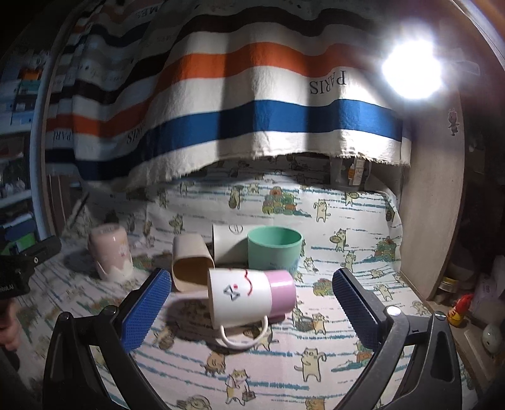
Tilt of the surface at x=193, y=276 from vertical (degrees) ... 79
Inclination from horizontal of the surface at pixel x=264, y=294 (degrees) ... 53
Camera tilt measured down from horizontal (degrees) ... 14
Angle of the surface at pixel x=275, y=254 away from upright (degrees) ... 3
